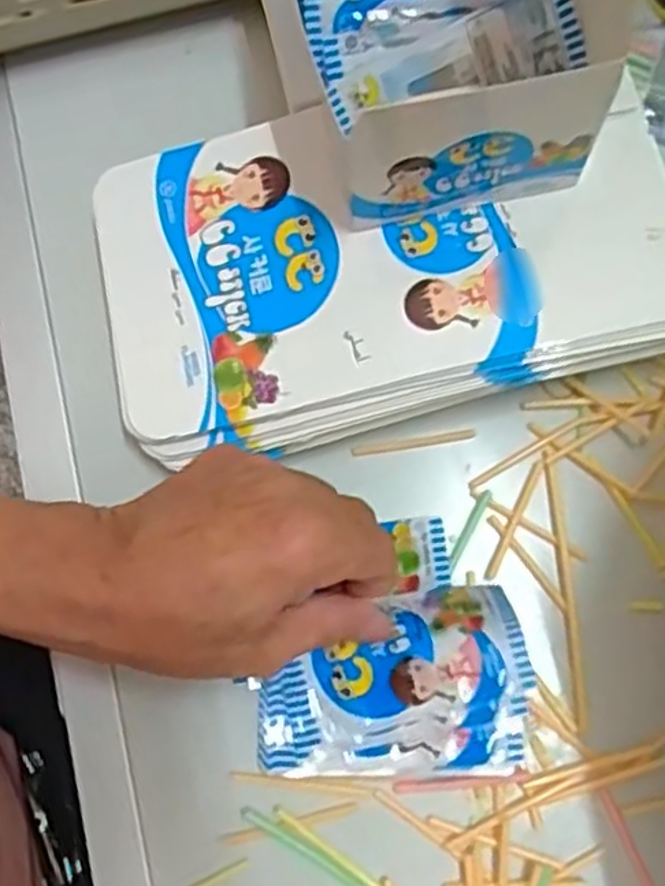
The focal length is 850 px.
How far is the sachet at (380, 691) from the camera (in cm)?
36.5
